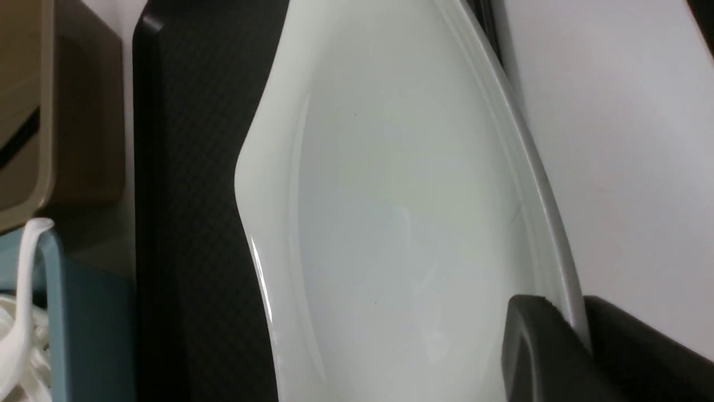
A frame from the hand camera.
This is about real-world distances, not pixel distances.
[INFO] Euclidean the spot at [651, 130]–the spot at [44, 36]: 43 centimetres
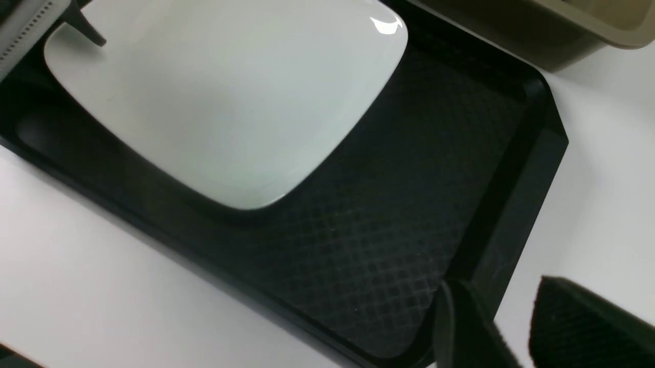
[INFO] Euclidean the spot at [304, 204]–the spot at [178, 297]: 12 centimetres
